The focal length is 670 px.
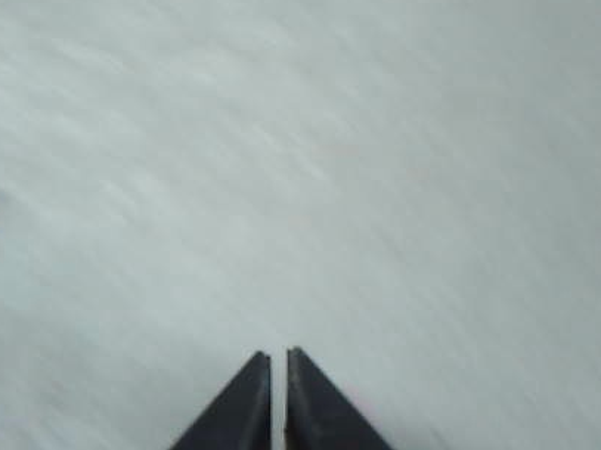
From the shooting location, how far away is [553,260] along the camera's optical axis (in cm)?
33.5

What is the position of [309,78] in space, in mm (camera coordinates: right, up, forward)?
(6, 93, 422)

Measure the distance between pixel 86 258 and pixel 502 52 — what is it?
0.997ft

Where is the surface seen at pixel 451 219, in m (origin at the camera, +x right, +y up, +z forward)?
(0.078, 0.003, 0.349)

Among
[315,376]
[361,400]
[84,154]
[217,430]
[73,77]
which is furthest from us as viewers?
[73,77]

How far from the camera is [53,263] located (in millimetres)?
314

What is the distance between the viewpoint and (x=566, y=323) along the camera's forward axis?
1.019 ft

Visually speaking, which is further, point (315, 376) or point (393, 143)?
point (393, 143)

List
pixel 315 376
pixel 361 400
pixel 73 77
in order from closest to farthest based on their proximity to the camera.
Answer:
pixel 315 376, pixel 361 400, pixel 73 77

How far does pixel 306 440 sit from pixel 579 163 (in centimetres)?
33.7

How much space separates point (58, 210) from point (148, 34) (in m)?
0.163

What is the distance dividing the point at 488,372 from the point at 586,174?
148 millimetres

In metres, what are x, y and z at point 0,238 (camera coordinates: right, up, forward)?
(-0.146, -0.006, 0.322)

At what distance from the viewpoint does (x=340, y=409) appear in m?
0.100

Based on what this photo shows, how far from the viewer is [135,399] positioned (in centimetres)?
27.2

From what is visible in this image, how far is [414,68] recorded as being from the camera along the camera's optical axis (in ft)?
1.423

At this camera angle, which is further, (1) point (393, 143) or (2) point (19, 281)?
(1) point (393, 143)

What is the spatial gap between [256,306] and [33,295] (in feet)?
0.333

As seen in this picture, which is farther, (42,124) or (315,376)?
(42,124)

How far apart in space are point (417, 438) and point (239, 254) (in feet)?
0.387

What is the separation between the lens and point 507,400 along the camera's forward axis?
0.283 m

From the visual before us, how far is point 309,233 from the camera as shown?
1.106 ft

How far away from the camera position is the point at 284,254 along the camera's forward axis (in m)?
0.327
